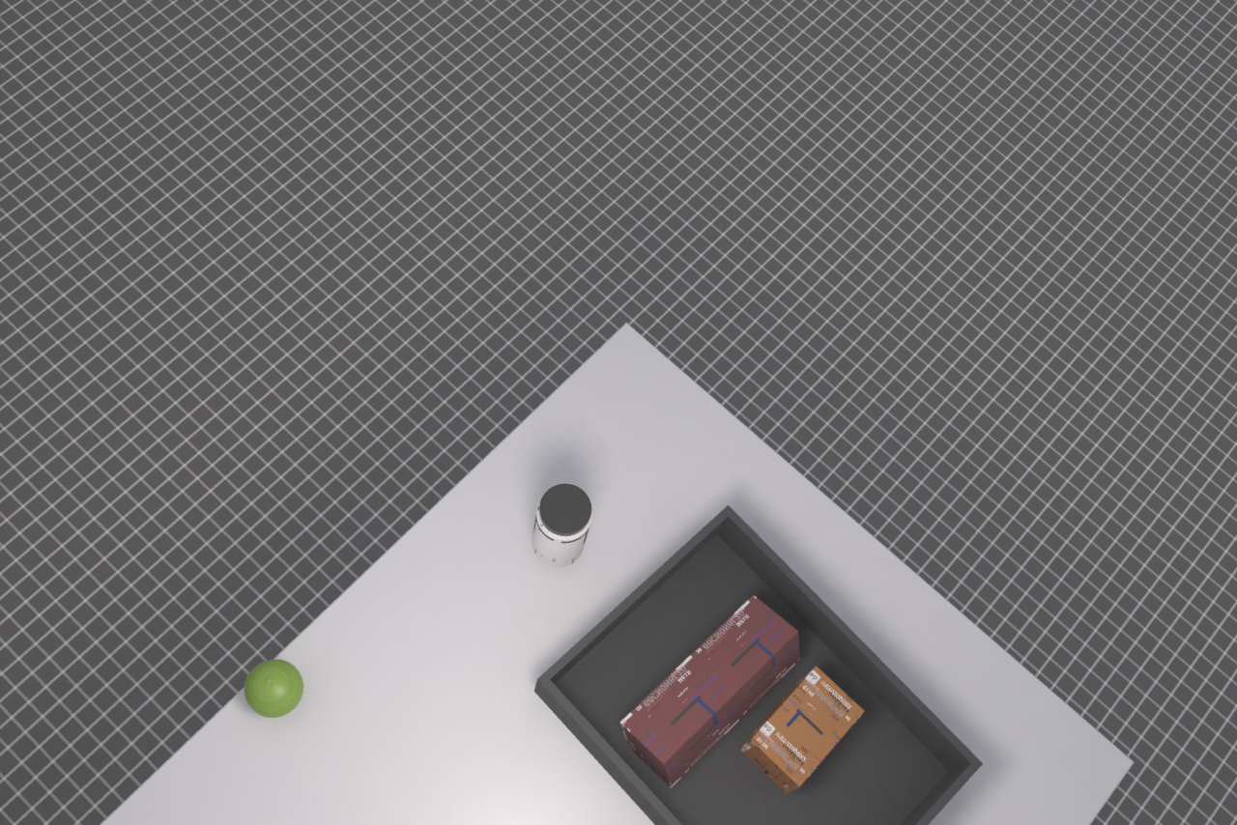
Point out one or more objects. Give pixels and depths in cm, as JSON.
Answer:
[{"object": "jar", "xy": [561, 525], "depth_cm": 141.9}]

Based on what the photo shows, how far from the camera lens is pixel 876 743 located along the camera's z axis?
150.2 centimetres

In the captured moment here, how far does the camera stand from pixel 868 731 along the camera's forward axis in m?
1.506

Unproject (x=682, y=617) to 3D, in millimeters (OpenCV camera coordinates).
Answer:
(76, 242, 1533)

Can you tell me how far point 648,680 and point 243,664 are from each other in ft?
3.178

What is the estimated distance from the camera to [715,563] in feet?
5.127

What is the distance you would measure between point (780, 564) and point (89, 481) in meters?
1.365

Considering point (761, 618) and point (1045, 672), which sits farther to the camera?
point (1045, 672)

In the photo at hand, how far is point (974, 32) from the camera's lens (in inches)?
113.23

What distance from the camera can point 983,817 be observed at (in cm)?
148.6

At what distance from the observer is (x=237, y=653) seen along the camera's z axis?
86.56 inches

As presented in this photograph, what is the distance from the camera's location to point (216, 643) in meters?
2.201

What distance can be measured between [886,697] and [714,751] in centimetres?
20.9

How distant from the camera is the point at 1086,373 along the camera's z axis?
258.1cm

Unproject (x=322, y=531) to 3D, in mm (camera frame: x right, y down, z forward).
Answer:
(-522, 210, 2293)

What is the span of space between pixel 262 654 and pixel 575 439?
894 mm

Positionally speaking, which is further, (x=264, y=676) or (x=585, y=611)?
(x=585, y=611)

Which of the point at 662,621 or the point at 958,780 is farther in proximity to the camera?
the point at 662,621
